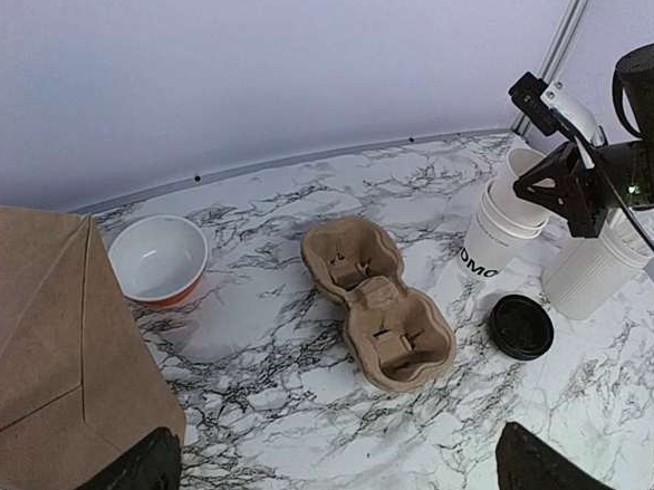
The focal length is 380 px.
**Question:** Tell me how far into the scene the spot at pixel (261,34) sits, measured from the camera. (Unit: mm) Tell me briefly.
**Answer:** About 445 mm from the camera.

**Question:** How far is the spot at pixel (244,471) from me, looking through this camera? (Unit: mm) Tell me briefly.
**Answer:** About 306 mm.

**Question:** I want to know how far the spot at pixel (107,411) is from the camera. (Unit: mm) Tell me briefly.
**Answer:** Somewhere near 173 mm.

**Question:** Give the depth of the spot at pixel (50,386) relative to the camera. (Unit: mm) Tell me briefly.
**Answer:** Maybe 123 mm.

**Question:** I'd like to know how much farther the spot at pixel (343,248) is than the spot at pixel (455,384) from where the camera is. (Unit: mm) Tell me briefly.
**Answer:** It's 68 mm deeper.

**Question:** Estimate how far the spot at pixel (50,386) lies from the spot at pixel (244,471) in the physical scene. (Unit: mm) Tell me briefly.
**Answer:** Roughly 242 mm in a straight line.

